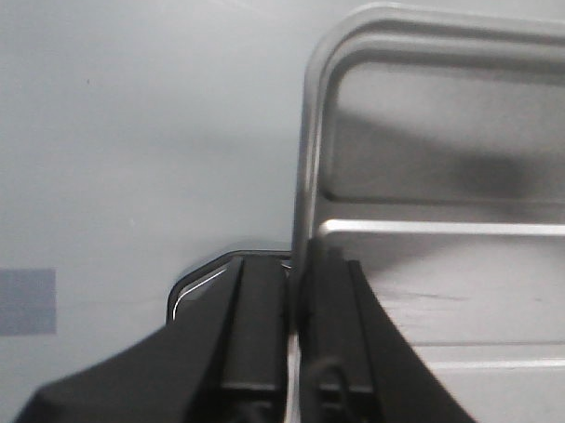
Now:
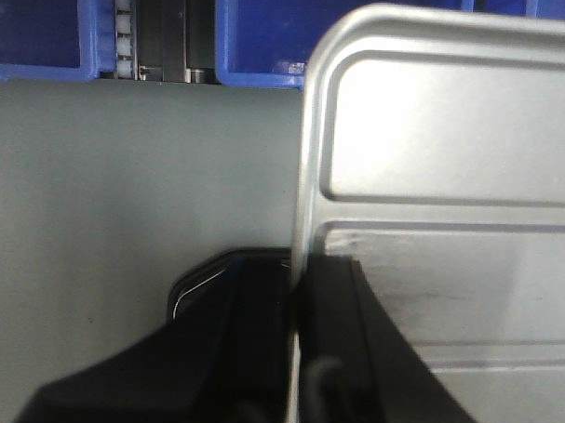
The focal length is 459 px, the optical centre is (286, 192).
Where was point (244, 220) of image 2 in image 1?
[245, 222]
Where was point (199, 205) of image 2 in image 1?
[200, 207]
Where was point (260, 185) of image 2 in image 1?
[261, 187]
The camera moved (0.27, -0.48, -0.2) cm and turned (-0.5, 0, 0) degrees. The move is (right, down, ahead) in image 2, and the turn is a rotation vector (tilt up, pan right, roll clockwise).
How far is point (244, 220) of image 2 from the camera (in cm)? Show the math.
In image 1: (245, 222)
Lens distortion: small
With the camera's turn undone = (245, 222) rotated by (0.5, 0, 0) degrees = (245, 218)
Shift in y = 218 - 220 = -2 px, too small to triangulate
Estimated depth ≈ 98.7 cm
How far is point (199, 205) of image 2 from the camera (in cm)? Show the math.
In image 1: (200, 207)
Lens distortion: small
With the camera's turn undone = (200, 207) rotated by (0.5, 0, 0) degrees = (200, 203)
Shift in y = 203 - 205 = -2 px, too small to triangulate
Estimated depth ≈ 93.7 cm
